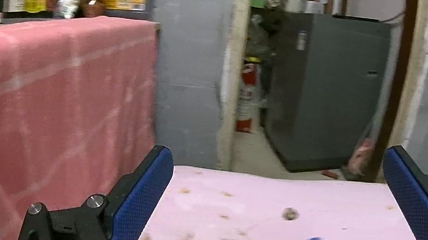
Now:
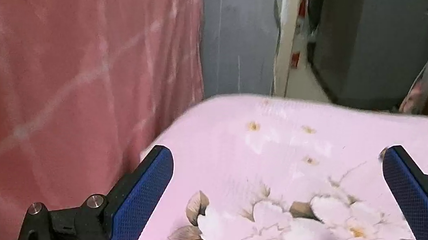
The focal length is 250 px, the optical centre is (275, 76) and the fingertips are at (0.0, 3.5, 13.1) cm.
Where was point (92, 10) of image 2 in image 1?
[73, 111]
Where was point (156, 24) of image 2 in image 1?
[115, 110]
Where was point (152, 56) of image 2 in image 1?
[112, 134]
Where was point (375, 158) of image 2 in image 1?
[280, 216]
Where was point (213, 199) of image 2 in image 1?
[153, 237]
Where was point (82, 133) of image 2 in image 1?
[69, 189]
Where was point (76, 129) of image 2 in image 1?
[65, 186]
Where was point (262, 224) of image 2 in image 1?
out of view
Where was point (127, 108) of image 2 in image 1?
[96, 173]
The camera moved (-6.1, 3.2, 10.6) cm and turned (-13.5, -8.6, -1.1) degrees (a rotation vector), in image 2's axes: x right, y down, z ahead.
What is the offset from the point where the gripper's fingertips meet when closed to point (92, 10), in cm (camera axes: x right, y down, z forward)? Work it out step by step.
Same point in image 1: (73, 111)
Lens distortion: too large to triangulate
Depth ~ 15.0 cm
Right of the camera ~ -14.1 cm
Down from the camera ~ -5.1 cm
From the fingertips = (right, down, depth) - fingertips = (-14.1, -5.1, 15.0) - (0.0, 3.5, 13.1) = (-14.1, -8.6, 1.9) cm
Between the fingers? no
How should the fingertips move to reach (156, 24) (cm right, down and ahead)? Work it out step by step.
Same point in image 1: (115, 110)
Lens distortion: too large to triangulate
Depth ~ 29.2 cm
Right of the camera ~ -15.3 cm
Down from the camera ~ -6.8 cm
From the fingertips = (right, down, depth) - fingertips = (-15.3, -6.8, 29.2) - (0.0, 3.5, 13.1) = (-15.3, -10.3, 16.1) cm
Between the fingers? no
